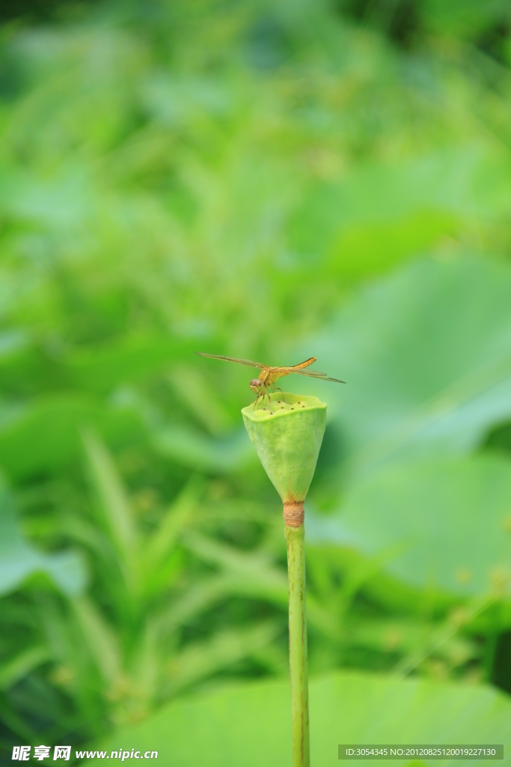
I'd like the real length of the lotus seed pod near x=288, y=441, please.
5.2 centimeters
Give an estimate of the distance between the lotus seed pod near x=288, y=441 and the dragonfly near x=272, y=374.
7.4 centimeters
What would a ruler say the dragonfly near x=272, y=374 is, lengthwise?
8.1 centimeters
